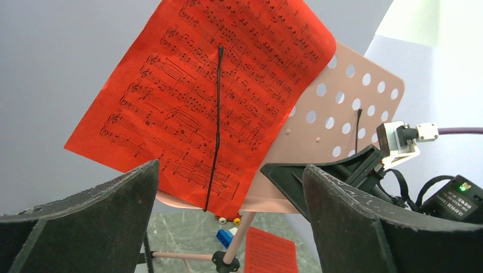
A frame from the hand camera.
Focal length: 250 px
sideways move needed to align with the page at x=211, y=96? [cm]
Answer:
3 to the left
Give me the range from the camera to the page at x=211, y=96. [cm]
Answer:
29
